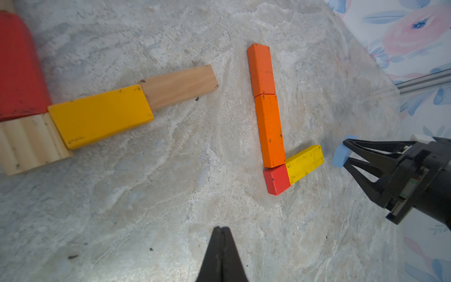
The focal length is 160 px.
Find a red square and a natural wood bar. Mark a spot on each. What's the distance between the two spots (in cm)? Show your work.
Red square: pixel (277, 181), depth ≈ 20.3 cm
Natural wood bar: pixel (179, 87), depth ≈ 14.9 cm
Offset across the image ≈ 14.7 cm
Depth offset = 20.3 - 14.9 = 5.4 cm
Straight-line distance = √(offset across the image² + depth offset²) = √(14.7² + 5.4²) = 15.7 cm
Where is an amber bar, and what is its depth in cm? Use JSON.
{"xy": [101, 115], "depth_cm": 11.7}
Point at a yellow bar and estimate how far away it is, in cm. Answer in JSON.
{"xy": [305, 162], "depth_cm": 23.5}
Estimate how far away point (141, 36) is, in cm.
14.8
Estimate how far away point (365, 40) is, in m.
0.434
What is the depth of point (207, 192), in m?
0.171
